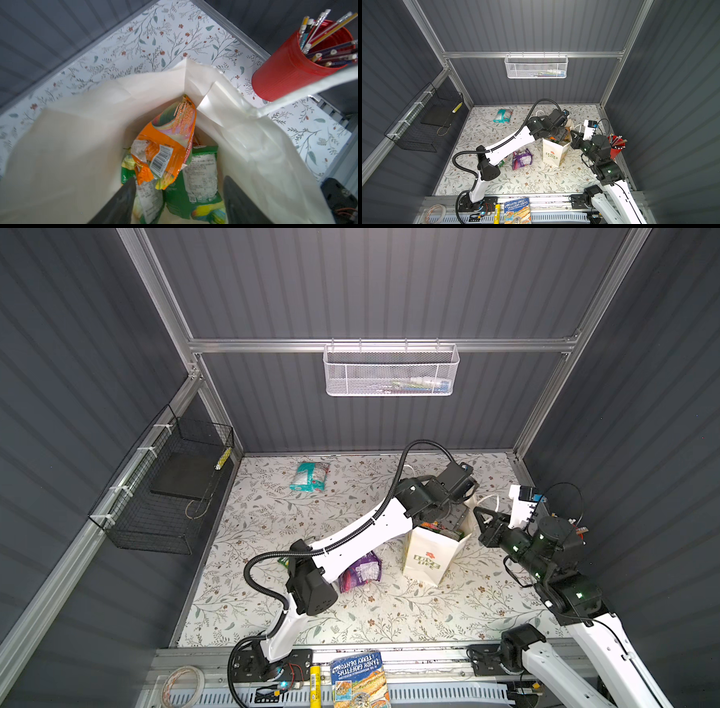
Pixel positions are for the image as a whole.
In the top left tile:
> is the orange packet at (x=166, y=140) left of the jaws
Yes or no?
Yes
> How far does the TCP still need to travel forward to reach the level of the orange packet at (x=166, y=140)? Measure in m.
Something like 0.062 m.
